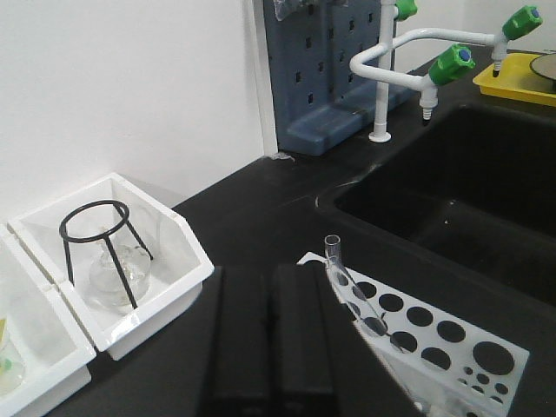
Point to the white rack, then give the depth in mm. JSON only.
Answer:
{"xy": [453, 355], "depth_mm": 363}

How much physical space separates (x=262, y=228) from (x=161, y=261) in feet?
0.554

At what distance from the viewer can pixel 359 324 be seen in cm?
39.6

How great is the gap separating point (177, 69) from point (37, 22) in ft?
0.685

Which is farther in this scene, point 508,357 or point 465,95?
point 465,95

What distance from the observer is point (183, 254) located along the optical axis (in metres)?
0.551

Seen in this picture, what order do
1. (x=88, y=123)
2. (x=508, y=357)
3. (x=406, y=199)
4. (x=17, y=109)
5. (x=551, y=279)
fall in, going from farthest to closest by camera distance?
1. (x=406, y=199)
2. (x=551, y=279)
3. (x=88, y=123)
4. (x=17, y=109)
5. (x=508, y=357)

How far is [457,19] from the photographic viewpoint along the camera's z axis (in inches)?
51.33

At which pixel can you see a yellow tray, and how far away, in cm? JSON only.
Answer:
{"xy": [522, 79], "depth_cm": 106.4}

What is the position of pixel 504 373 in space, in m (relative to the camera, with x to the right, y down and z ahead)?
(0.191, 0.146, 0.347)

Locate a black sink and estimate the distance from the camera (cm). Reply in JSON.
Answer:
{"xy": [460, 199], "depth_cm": 102.0}

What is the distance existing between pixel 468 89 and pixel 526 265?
0.469m

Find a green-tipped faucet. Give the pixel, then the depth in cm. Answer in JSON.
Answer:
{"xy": [410, 80], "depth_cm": 64.2}

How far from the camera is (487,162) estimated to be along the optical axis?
0.960 m

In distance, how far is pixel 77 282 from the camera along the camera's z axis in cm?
57.7

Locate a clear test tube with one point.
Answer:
(350, 290)

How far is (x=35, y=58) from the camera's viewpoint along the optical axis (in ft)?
1.740

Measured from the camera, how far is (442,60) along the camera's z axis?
0.591m

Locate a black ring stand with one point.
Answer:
(97,235)

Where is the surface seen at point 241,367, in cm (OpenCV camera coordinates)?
(-0.5, 3.4, 8.4)

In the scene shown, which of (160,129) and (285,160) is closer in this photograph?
(160,129)

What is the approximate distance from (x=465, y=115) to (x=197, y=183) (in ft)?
2.052

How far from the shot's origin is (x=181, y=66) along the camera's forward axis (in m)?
0.680
